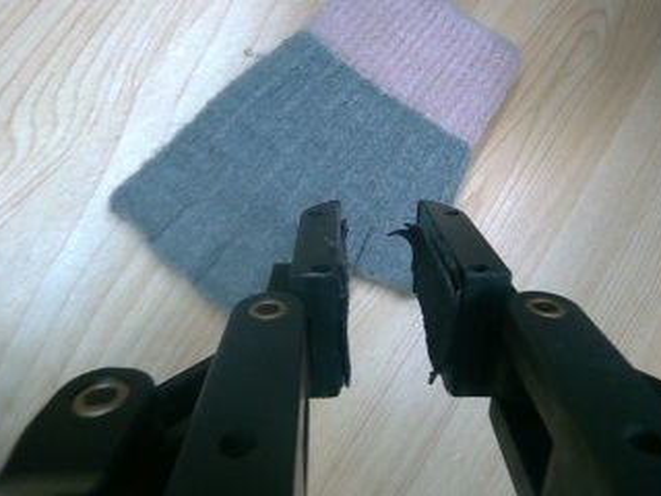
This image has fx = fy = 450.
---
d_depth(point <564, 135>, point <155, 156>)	31 mm
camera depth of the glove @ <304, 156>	170 mm
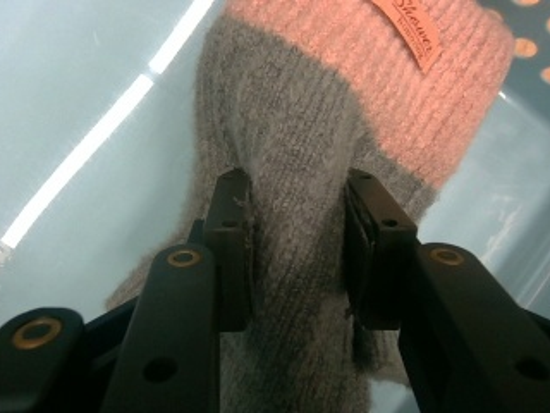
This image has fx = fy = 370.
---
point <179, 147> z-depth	135 mm
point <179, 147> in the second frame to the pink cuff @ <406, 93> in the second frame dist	78 mm
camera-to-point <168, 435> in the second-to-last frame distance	66 mm
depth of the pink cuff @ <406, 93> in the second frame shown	107 mm
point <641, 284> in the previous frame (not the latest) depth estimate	191 mm
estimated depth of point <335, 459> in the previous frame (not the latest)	163 mm
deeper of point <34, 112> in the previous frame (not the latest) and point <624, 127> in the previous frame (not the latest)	point <624, 127> in the previous frame (not the latest)
